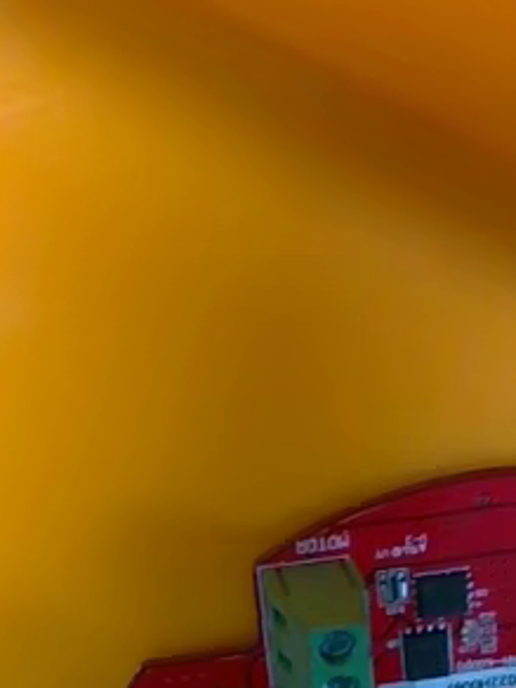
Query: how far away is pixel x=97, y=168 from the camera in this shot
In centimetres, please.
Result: 9 centimetres
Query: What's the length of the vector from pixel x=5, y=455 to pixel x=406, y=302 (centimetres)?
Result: 5 centimetres
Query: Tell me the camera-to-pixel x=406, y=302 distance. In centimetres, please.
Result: 10 centimetres
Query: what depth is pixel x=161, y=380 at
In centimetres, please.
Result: 10 centimetres
